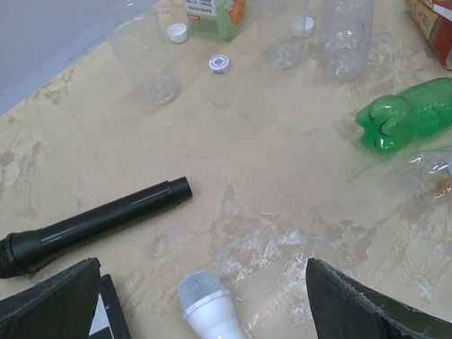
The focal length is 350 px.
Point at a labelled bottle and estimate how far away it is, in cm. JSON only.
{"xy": [419, 113], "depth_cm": 36.7}
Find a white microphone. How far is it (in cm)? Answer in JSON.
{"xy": [204, 299], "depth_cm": 31.3}
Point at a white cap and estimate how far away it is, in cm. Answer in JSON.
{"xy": [177, 33], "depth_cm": 54.9}
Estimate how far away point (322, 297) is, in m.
0.13
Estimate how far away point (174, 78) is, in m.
0.49
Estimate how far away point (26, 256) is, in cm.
37.3
